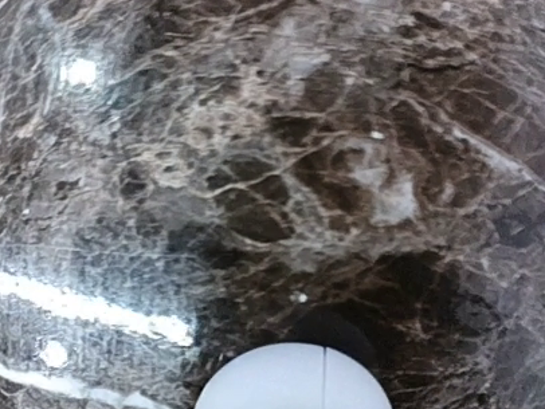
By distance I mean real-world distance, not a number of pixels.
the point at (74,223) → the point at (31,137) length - 1 inch
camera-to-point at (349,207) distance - 4 inches
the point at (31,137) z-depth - 4 inches
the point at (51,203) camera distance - 4 inches
